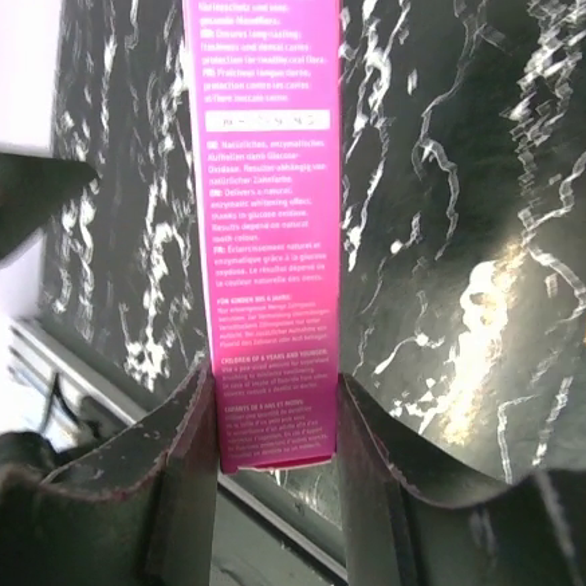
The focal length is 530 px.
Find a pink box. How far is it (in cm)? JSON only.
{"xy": [262, 46], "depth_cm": 11.0}
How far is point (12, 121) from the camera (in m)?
0.63
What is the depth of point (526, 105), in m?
0.26
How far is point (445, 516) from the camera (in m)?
0.04
